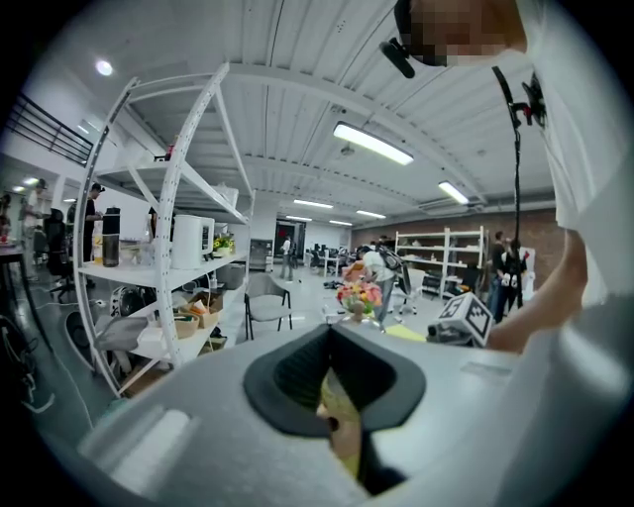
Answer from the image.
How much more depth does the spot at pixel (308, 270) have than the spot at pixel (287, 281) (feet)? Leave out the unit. 4
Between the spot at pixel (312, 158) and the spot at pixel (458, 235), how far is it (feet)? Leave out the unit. 14
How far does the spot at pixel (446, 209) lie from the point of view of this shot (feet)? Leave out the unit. 12
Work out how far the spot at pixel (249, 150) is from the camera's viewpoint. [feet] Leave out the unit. 8
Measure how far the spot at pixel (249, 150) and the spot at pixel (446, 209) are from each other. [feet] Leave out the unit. 17
